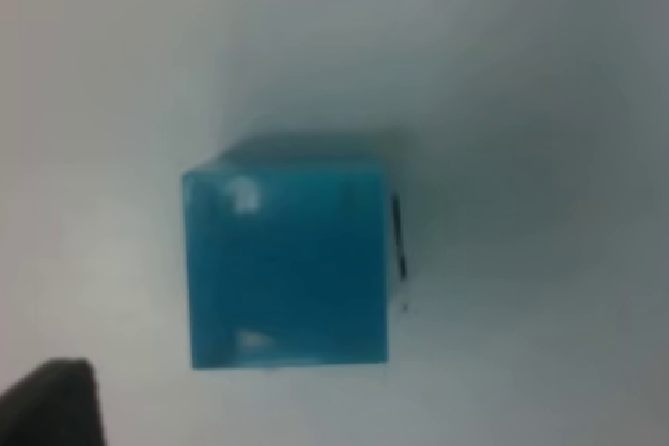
The blue cube @ (288,268) is located 4.9 centimetres from the end effector's fingertips.
